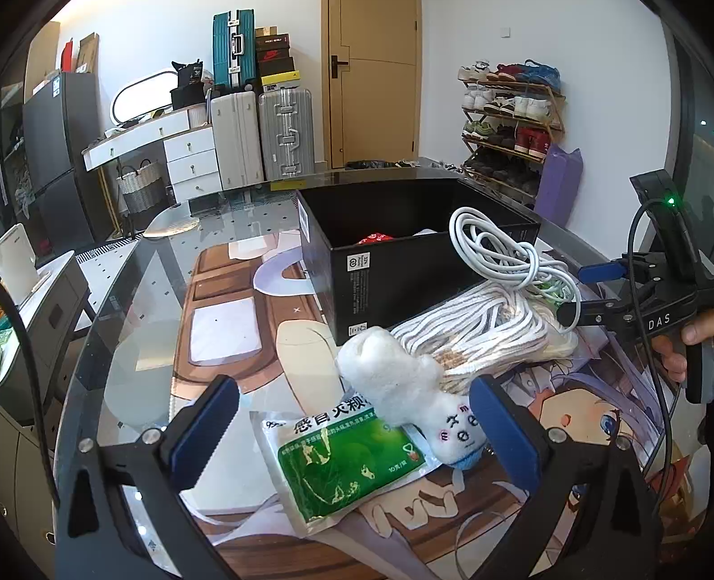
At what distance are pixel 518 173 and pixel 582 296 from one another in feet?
4.776

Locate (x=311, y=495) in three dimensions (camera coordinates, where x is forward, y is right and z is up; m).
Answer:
(0.094, -0.020, -0.089)

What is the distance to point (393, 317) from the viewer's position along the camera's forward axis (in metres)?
0.180

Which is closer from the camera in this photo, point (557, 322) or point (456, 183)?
point (557, 322)

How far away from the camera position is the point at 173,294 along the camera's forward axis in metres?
0.225

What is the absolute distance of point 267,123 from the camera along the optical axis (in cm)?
141.3

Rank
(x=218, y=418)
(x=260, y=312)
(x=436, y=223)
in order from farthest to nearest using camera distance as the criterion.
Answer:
(x=436, y=223), (x=260, y=312), (x=218, y=418)

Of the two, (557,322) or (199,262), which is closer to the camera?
(557,322)

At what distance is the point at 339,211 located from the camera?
239 millimetres

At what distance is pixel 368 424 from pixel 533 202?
1561 millimetres

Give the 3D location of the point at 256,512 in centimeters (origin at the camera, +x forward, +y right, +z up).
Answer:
(9.2, -4.7, -10.5)

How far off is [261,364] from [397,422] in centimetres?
9.6

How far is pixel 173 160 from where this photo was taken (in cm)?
133.0

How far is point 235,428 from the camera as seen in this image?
129mm

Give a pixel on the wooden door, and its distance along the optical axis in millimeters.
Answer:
[375, 79], 1907 millimeters

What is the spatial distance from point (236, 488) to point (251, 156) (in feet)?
5.911

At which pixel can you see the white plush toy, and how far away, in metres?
(411, 393), 0.114 metres

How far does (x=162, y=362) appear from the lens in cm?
16.2

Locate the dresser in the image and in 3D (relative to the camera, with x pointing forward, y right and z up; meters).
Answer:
(191, 155), at (1.359, -1.039, 0.854)

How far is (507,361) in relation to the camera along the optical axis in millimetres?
137
